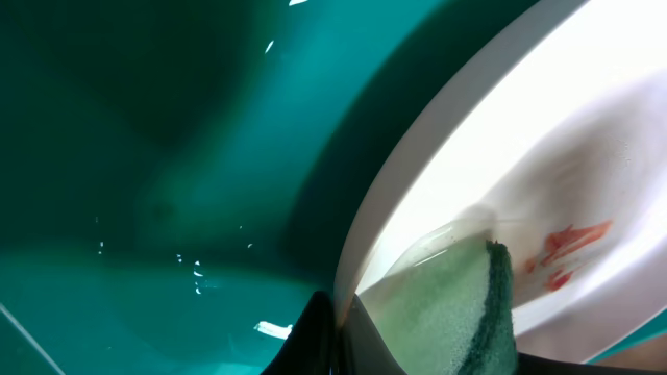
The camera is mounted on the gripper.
Please tell me the depth of the plate at (584, 94) as seen from the camera. Give it in mm. Roughly is fine. Write numbers in words. -> one hundred one millimetres
I'd like the distance from the camera to the surface at (221, 29). Give it in mm. Roughly is fine. Write numbers in words. -> sixty-three millimetres
From where the camera sits, does the surface at (59, 107) lie nearer than the tray at (511, 156)? Yes or no? -> yes
Please estimate how far the plate at (584, 94) lies from the tray at (511, 156). Give it in mm. Roughly is fine. Write numbers in words. -> twenty-seven millimetres
Tell me if the surface at (129, 194) is farther away than the surface at (590, 117). Yes or no? -> no
What distance is the surface at (513, 116) from the camera at? Give it in mm. Roughly is fine. Write numbers in words. -> ninety-six millimetres
From this vantage point, how far off is the surface at (347, 202)? Give it in mm. Roughly is fine. Write numbers in words. -> ninety-six millimetres
